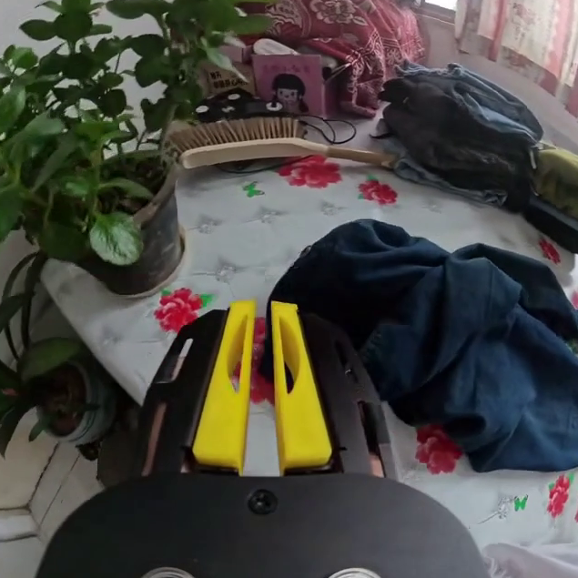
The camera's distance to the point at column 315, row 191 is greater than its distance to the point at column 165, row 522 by 49 cm.
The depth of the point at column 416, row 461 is 27 cm.
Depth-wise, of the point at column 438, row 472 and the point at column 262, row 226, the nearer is the point at column 438, row 472.
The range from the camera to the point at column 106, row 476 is 60 cm.
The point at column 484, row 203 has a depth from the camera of 53 cm.
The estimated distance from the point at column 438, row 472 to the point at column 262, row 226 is 50 cm.
